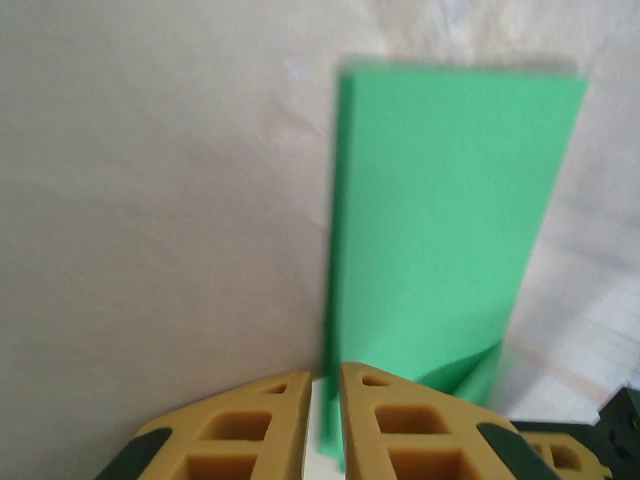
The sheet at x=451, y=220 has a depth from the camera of 107 millimeters.
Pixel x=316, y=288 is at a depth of 84 millimeters.
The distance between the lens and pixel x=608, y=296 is 276 millimeters.
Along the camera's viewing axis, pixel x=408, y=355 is 121 millimeters out.
